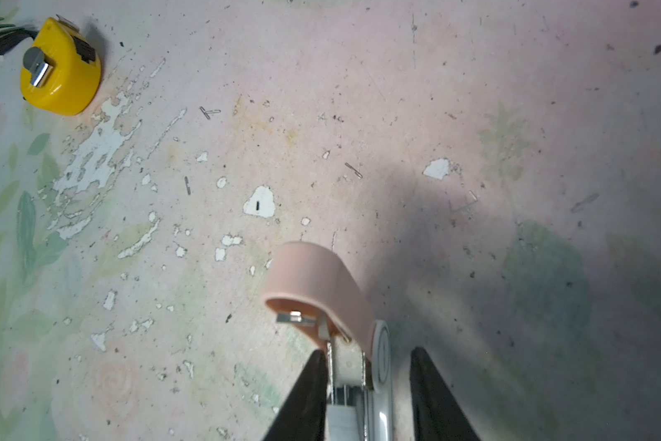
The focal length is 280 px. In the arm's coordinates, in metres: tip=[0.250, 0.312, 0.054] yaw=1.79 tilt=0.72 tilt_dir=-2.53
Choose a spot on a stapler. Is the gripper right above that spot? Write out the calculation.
Stapler: pixel (317, 287)
Where the gripper would land: (371, 352)
Gap right in the picture ≈ -0.004 m
Gap up in the picture ≈ 0.025 m
Picture right, in the arm's axes = (cos(yaw), sin(yaw)) = (cos(1.79), sin(1.79)) = (-0.217, 0.976)
Picture up, in the arm's axes = (-sin(yaw), cos(yaw)) = (-0.976, -0.217)
Move = gap right × picture right + gap up × picture up = -0.004 × (-0.217, 0.976) + 0.025 × (-0.976, -0.217) = (-0.024, -0.009) m
Target = tip + move = (0.250, 0.312) + (-0.024, -0.009) = (0.226, 0.303) m
Distance to move = √((-0.024)² + (-0.009)²) = 0.026 m
Lined up (within 0.02 m)? 0.026 ≥ 0.02, so no
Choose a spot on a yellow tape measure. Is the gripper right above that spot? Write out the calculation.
Yellow tape measure: pixel (60, 67)
Where the gripper would land: (371, 352)
Gap right in the picture ≈ -0.232 m
Gap up in the picture ≈ 0.159 m
Picture right, in the arm's axes = (cos(yaw), sin(yaw)) = (cos(1.79), sin(1.79)) = (-0.217, 0.976)
Picture up, in the arm's axes = (-sin(yaw), cos(yaw)) = (-0.976, -0.217)
Move = gap right × picture right + gap up × picture up = -0.232 × (-0.217, 0.976) + 0.159 × (-0.976, -0.217) = (-0.105, -0.261) m
Target = tip + move = (0.250, 0.312) + (-0.105, -0.261) = (0.145, 0.051) m
Distance to move = √((-0.105)² + (-0.261)²) = 0.281 m
Lined up (within 0.02 m)? 0.281 ≥ 0.02, so no
